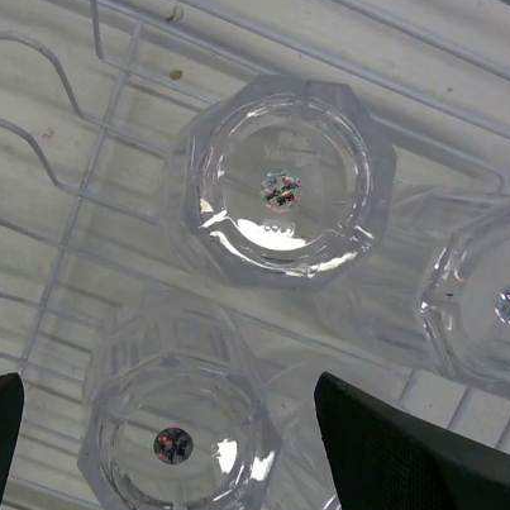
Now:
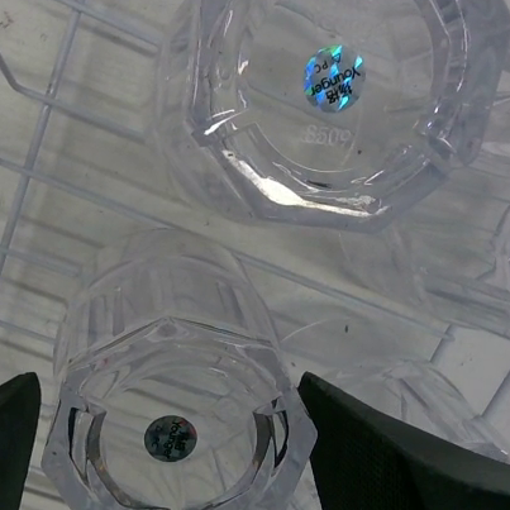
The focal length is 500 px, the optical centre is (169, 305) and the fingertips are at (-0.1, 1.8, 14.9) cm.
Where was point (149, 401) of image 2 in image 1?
[157, 417]
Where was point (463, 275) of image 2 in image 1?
[398, 325]
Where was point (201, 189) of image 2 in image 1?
[197, 261]
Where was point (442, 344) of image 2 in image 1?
[407, 386]
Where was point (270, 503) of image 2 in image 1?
[249, 497]
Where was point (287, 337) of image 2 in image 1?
[272, 379]
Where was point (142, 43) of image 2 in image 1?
[153, 149]
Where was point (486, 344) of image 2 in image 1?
[448, 388]
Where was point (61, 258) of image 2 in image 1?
[87, 315]
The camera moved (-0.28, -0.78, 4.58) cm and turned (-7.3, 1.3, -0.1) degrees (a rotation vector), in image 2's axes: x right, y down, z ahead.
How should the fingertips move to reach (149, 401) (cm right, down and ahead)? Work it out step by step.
In image 1: (157, 417)
Lens distortion: small
With the camera's turn undone = (157, 417) rotated by (7.3, -1.3, 0.1) degrees = (146, 352)
Disparity in y = 352 − 401 = -49 px
Pixels from centre = 352 − 305 = 47 px
Depth = (focal length × move down − pixels from centre × move ahead) ÷ disparity = (500 × (-0.78) − 47 × 4.58) ÷ (-49) = (-390 − 215.26) ÷ (-49) = -605.26 ÷ (-49) = 12.4 cm
Right of the camera = (x − centre x) × depth ÷ focal length = (149 − 169) × 12.4 ÷ 500 = -0.5 cm
Down from the camera = (y − centre y) × depth ÷ focal length = (401 − 305) × 12.4 ÷ 500 = 2.4 cm
From the fingertips = (right, down, depth) − fingertips = (-0.5, 2.4, 12.4) − (-0.1, 1.8, 14.9) = (-0.4, 0.6, -2.5) cm
Between the fingers? maybe
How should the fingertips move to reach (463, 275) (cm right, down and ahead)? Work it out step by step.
In image 1: (398, 325)
Lens distortion: small
With the camera's turn undone = (398, 325) rotated by (7.3, -1.3, 0.1) degrees = (385, 262)
Disparity in x = 385 − 463 = -78 px
Pixels from centre = 385 − 169 = 216 px
Depth = (focal length × move right − pixels from centre × move ahead) ÷ disparity = (500 × (-0.28) − 216 × 4.58) ÷ (-78) = (-140 − 989.28) ÷ (-78) = -1129.28 ÷ (-78) = 14.5 cm
Right of the camera = (x − centre x) × depth ÷ focal length = (463 − 169) × 14.5 ÷ 500 = 8.5 cm
Down from the camera = (y − centre y) × depth ÷ focal length = (275 − 305) × 14.5 ÷ 500 = -0.9 cm
From the fingertips = (right, down, depth) − fingertips = (8.5, -0.9, 14.5) − (-0.1, 1.8, 14.9) = (8.6, -2.7, -0.4) cm
Between the fingers? no
